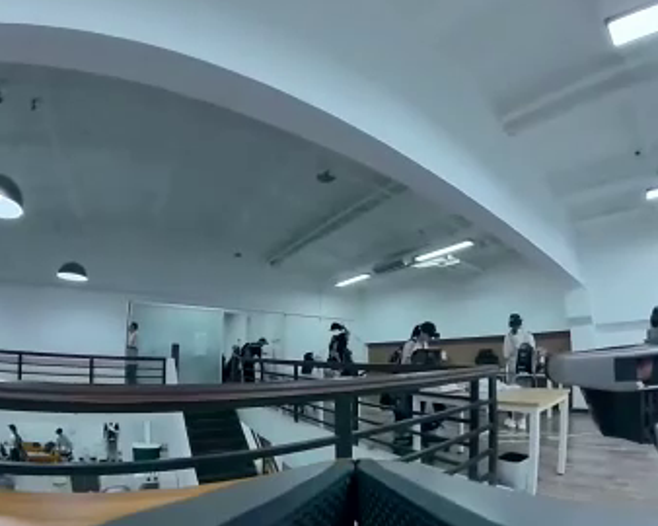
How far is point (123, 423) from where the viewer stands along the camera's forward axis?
143.52 inches

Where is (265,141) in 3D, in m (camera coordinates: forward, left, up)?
(3.013, 0.654, 1.269)

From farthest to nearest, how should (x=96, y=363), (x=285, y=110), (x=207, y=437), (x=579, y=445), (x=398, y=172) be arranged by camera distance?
(x=96, y=363) > (x=207, y=437) > (x=579, y=445) > (x=398, y=172) > (x=285, y=110)

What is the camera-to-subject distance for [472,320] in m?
4.952

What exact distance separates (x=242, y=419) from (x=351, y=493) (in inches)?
224.35

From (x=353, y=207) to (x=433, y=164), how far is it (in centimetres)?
248.6

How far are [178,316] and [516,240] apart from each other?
5.485 metres

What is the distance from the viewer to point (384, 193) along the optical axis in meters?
3.830

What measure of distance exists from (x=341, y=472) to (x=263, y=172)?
12.058ft

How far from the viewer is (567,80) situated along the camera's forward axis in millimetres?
2183

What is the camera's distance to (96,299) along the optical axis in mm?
4377

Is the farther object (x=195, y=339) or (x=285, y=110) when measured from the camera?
(x=195, y=339)

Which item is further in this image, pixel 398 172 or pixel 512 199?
pixel 512 199

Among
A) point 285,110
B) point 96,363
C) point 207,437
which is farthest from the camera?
point 96,363

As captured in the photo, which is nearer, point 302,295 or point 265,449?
point 265,449

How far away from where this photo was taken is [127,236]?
175.45 inches

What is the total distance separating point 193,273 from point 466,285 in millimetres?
5012

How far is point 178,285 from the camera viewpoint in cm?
496.8

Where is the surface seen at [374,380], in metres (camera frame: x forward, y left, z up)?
(1.125, -0.186, -0.480)

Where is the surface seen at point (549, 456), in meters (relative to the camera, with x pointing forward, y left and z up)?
(2.044, -2.200, -1.843)

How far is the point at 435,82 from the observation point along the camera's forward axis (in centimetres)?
211.0

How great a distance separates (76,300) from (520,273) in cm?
762.0

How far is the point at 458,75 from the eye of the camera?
7.851 feet
